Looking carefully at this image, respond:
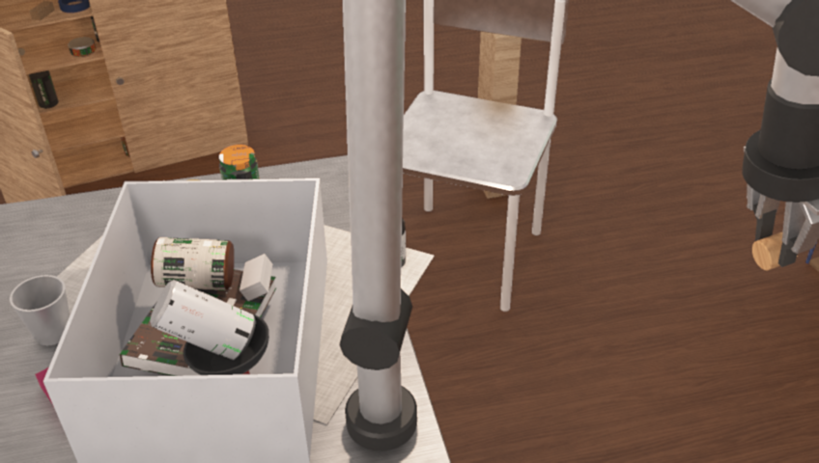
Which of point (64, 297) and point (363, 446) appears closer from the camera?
point (363, 446)

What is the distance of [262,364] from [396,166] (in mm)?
498

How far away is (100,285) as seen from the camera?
3.951ft

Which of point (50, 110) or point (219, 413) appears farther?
point (50, 110)

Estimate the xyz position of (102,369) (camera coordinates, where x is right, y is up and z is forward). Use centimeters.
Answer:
(-42.9, -19.4, 120.6)

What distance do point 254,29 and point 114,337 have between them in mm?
3019

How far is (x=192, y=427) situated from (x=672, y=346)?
1.724 metres

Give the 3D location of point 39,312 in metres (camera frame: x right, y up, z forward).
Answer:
(-0.532, -0.116, 1.239)

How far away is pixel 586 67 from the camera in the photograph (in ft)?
12.246

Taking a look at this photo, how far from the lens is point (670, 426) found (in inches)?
88.44

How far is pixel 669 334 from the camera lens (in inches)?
98.50

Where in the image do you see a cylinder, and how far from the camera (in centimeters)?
[768,252], 85.9 centimeters

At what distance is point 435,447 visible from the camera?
1.149 meters

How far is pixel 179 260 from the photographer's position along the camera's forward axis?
48.94 inches

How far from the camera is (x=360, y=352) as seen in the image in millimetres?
1036

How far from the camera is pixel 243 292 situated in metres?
1.267

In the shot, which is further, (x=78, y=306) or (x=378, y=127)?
(x=78, y=306)

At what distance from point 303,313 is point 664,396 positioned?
1512 mm
